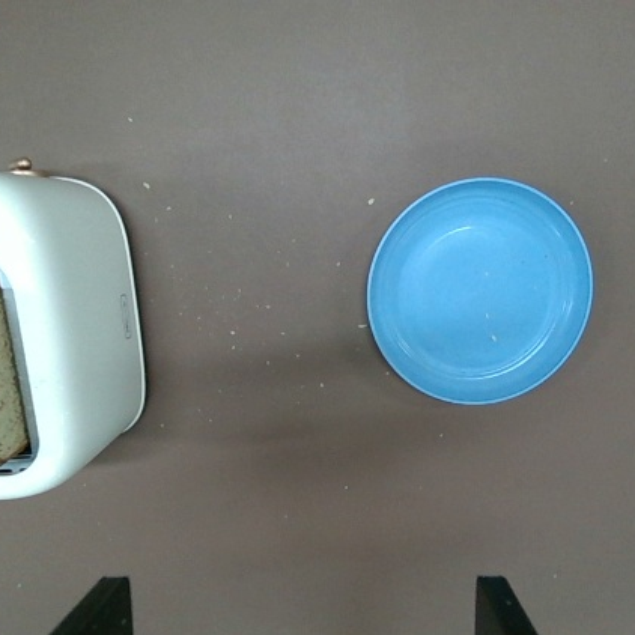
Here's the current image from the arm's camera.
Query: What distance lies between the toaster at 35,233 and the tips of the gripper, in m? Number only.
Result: 0.312
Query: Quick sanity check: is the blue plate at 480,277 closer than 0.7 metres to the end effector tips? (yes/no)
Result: yes
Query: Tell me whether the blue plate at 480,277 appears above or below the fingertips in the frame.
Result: above
